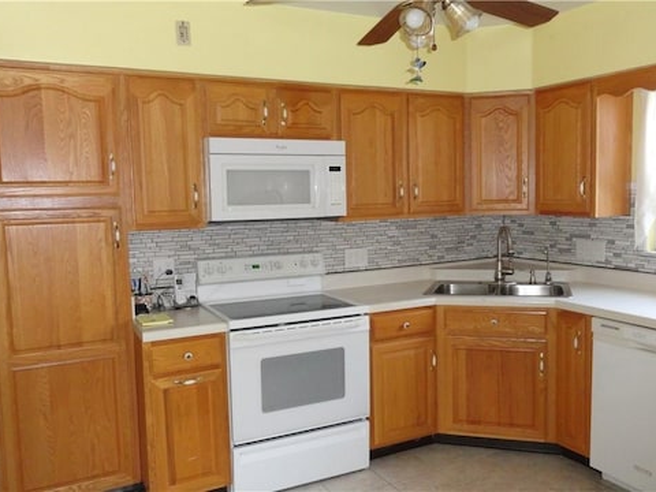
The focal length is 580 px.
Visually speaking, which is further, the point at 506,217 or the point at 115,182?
the point at 506,217

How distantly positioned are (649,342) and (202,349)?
2008 millimetres

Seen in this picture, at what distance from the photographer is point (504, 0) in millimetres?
1939

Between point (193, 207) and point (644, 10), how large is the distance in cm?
240

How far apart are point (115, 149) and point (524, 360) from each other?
2.33m

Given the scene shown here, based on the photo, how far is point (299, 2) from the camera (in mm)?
2913

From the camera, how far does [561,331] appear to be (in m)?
3.00

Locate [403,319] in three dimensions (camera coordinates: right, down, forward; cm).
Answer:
(41, 40, 317)

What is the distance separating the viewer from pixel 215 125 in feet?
9.61

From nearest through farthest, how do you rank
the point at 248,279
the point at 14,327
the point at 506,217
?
the point at 14,327 → the point at 248,279 → the point at 506,217

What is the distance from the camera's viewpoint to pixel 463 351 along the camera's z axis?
10.6 feet

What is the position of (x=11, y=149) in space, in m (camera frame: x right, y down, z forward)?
(-1.36, -0.41, 2.57)

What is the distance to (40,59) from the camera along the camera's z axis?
2571 millimetres

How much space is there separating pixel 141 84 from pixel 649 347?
261 centimetres

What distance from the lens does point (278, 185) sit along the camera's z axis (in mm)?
3039

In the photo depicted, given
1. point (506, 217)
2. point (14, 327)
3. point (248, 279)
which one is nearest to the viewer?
point (14, 327)

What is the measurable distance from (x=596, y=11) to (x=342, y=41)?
4.42 feet

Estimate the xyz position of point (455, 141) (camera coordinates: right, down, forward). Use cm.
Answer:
(78, -64, 355)

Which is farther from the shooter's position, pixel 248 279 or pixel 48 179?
pixel 248 279

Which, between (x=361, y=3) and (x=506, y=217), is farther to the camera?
(x=506, y=217)

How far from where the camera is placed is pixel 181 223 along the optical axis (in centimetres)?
290

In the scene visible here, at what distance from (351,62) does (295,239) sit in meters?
1.06

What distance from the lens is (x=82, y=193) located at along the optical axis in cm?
270
